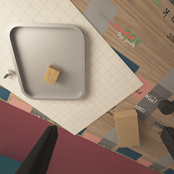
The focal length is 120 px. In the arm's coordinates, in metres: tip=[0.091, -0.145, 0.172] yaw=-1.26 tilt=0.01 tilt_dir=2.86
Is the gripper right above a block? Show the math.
Block: pixel (52, 74)
Where the gripper would land: (100, 61)
Error right in the picture ≈ -0.114 m
Error up in the picture ≈ -0.027 m
Picture right, in the arm's axes = (cos(yaw), sin(yaw)) = (cos(-1.26), sin(-1.26)) = (0.306, -0.952)
Picture up, in the arm's axes = (-sin(yaw), cos(yaw)) = (0.952, 0.306)
Move = error right * picture right + error up * picture up = -0.114 * (0.306, -0.952) + (-0.027) * (0.952, 0.306) = (-0.061, 0.100) m
Target = tip + move = (0.091, -0.145) + (-0.061, 0.100) = (0.030, -0.045) m
Length of the move = sqrt((-0.061)^2 + 0.100^2) = 0.117 m
Lined up (within 0.02 m)? 0.117 >= 0.02, so no
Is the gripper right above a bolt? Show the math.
Bolt: pixel (9, 73)
Where the gripper would land: (100, 61)
Error right in the picture ≈ -0.222 m
Error up in the picture ≈ -0.027 m
Picture right, in the arm's axes = (cos(yaw), sin(yaw)) = (cos(-1.26), sin(-1.26)) = (0.306, -0.952)
Picture up, in the arm's axes = (-sin(yaw), cos(yaw)) = (0.952, 0.306)
Move = error right * picture right + error up * picture up = -0.222 * (0.306, -0.952) + (-0.027) * (0.952, 0.306) = (-0.094, 0.203) m
Target = tip + move = (0.091, -0.145) + (-0.094, 0.203) = (-0.003, 0.058) m
Length of the move = sqrt((-0.094)^2 + 0.203^2) = 0.224 m
Lined up (within 0.02 m)? 0.224 >= 0.02, so no
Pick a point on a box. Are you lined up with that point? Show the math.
Box: pixel (127, 128)
Where the gripper would land: (100, 61)
Error right in the picture ≈ 0.087 m
Error up in the picture ≈ -0.195 m
Picture right, in the arm's axes = (cos(yaw), sin(yaw)) = (cos(-1.26), sin(-1.26)) = (0.306, -0.952)
Picture up, in the arm's axes = (-sin(yaw), cos(yaw)) = (0.952, 0.306)
Move = error right * picture right + error up * picture up = 0.087 * (0.306, -0.952) + (-0.195) * (0.952, 0.306) = (-0.159, -0.142) m
Target = tip + move = (0.091, -0.145) + (-0.159, -0.142) = (-0.068, -0.287) m
Length of the move = sqrt((-0.159)^2 + (-0.142)^2) = 0.213 m
Lined up (within 0.02 m)? 0.213 >= 0.02, so no
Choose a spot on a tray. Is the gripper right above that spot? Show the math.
Tray: pixel (44, 52)
Where the gripper would land: (100, 61)
Error right in the picture ≈ -0.130 m
Error up in the picture ≈ 0.020 m
Picture right, in the arm's axes = (cos(yaw), sin(yaw)) = (cos(-1.26), sin(-1.26)) = (0.306, -0.952)
Picture up, in the arm's axes = (-sin(yaw), cos(yaw)) = (0.952, 0.306)
Move = error right * picture right + error up * picture up = -0.130 * (0.306, -0.952) + 0.020 * (0.952, 0.306) = (-0.021, 0.130) m
Target = tip + move = (0.091, -0.145) + (-0.021, 0.130) = (0.070, -0.015) m
Length of the move = sqrt((-0.021)^2 + 0.130^2) = 0.132 m
Lined up (within 0.02 m)? 0.132 >= 0.02, so no
